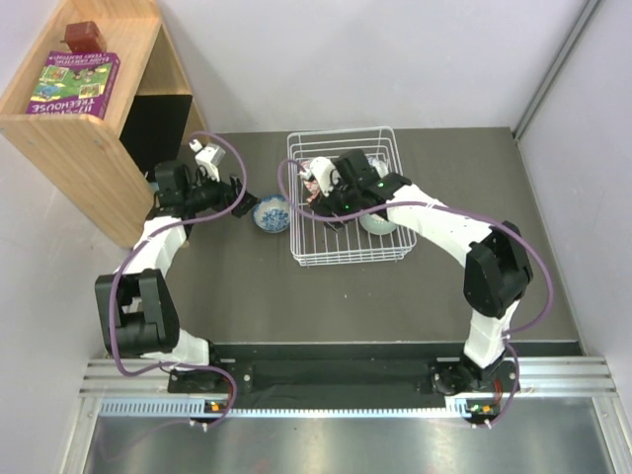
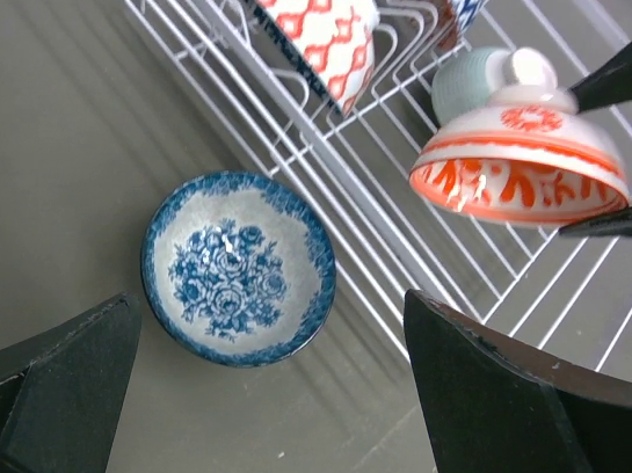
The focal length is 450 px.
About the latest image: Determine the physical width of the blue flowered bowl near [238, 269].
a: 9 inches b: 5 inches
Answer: b: 5 inches
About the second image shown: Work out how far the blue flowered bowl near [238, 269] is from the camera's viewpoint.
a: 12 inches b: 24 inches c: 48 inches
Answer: a: 12 inches
